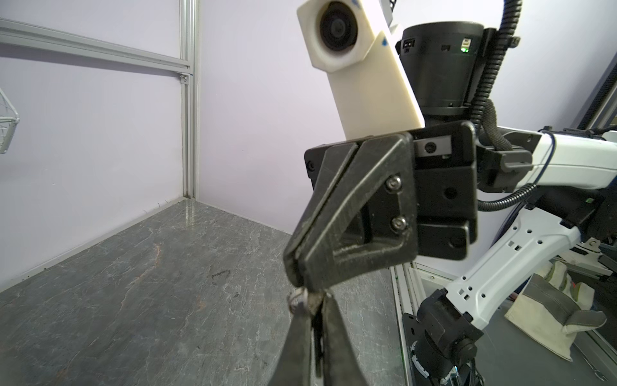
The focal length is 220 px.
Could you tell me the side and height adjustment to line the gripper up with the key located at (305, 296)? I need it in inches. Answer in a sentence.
The horizontal and vertical correction to target the key located at (305, 296) is 0.1 inches left and 0.7 inches up.

